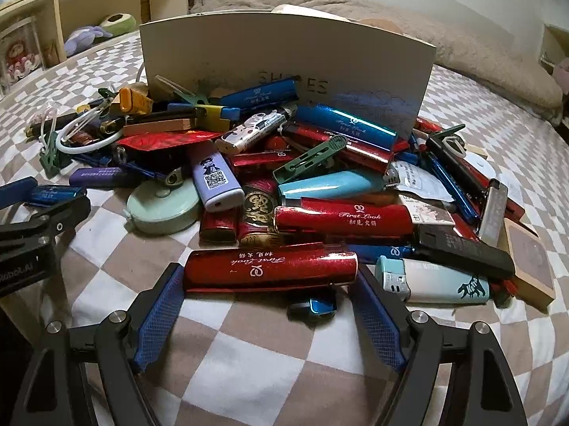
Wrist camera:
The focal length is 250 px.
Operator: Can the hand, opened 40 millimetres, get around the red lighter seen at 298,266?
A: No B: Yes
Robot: B
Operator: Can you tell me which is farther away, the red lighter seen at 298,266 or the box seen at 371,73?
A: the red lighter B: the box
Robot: B
